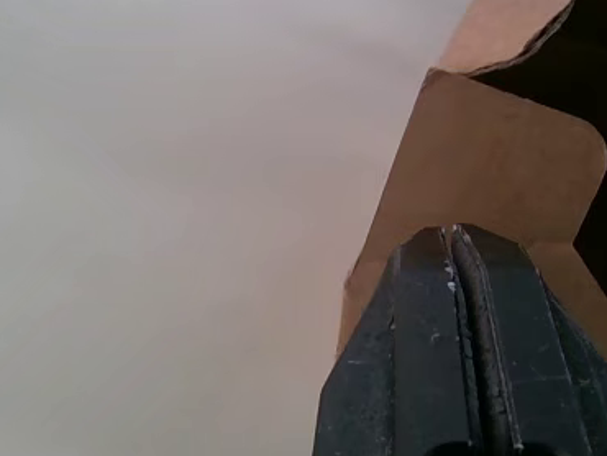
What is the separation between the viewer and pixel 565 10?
99 mm

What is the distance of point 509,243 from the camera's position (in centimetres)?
8.2

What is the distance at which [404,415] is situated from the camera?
5.9cm

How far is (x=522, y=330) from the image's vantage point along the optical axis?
65 millimetres

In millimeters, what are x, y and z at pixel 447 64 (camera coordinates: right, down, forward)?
(25, -29, 111)

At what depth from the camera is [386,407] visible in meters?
0.062

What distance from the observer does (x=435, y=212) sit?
0.108 meters

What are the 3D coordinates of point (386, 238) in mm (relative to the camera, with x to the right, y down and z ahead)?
(15, 2, 116)

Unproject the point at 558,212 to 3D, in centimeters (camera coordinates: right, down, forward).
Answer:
(4.0, -0.2, 9.7)

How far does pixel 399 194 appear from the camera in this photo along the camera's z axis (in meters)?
0.111

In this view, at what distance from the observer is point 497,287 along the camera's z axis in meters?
0.071

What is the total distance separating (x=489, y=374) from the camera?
6.3 cm
